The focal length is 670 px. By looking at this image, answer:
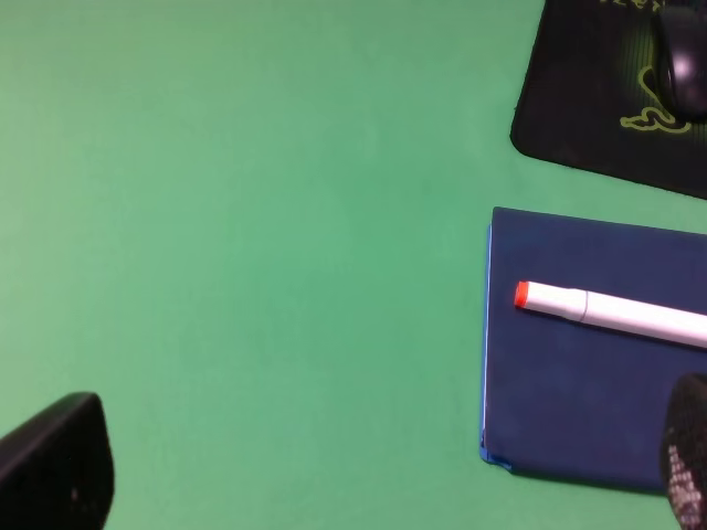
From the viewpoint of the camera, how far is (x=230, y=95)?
487mm

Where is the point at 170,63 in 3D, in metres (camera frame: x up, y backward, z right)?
(0.147, -0.502, -0.135)

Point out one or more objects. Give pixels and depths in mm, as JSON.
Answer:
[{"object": "pen", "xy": [614, 313], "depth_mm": 376}, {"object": "notebook", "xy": [565, 388], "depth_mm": 366}]

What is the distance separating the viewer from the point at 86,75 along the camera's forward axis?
0.493m

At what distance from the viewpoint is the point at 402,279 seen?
1.343ft

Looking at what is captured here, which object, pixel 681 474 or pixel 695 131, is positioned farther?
pixel 695 131

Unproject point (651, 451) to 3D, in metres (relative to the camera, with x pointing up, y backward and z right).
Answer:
(-0.098, -0.350, 0.154)

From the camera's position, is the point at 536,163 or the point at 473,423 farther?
the point at 536,163

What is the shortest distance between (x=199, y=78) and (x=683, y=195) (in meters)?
0.347

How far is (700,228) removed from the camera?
43.9 centimetres

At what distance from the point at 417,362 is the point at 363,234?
92 millimetres

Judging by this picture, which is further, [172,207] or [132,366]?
[172,207]

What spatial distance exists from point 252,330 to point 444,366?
0.368 ft

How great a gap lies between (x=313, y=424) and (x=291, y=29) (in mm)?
316

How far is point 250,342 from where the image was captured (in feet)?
1.262

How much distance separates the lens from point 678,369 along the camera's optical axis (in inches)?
14.68

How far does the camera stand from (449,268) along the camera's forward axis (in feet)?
1.359

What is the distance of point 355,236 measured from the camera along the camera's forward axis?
425mm
